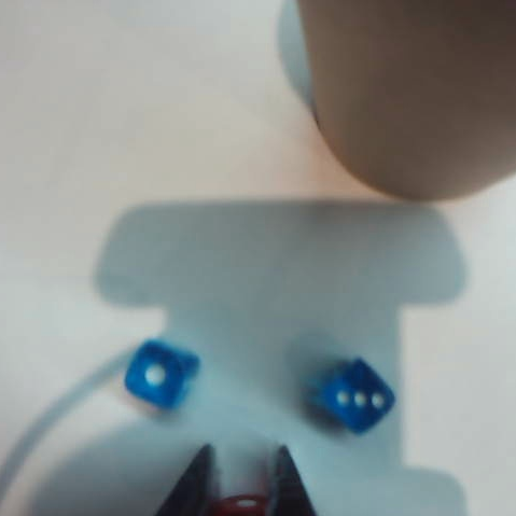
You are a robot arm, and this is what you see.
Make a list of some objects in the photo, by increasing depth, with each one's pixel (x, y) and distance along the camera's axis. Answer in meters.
1. blue die: [354, 393]; 0.100 m
2. blue die: [158, 374]; 0.100 m

